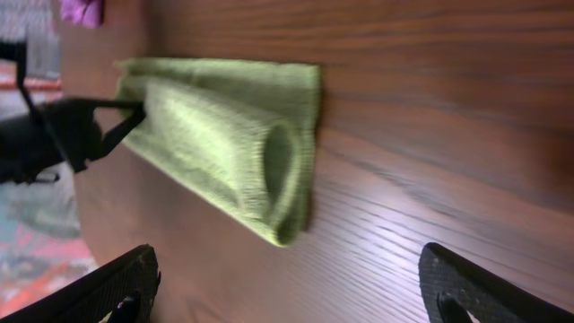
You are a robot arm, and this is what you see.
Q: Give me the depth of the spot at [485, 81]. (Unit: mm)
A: 114 millimeters.
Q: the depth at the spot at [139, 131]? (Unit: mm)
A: 359 millimeters.
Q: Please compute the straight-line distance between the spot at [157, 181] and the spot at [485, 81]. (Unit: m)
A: 0.360 meters.
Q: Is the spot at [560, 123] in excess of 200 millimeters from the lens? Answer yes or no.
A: No.
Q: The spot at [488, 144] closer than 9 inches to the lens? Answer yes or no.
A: Yes.
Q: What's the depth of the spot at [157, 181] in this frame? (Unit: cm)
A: 37.3 centimeters.
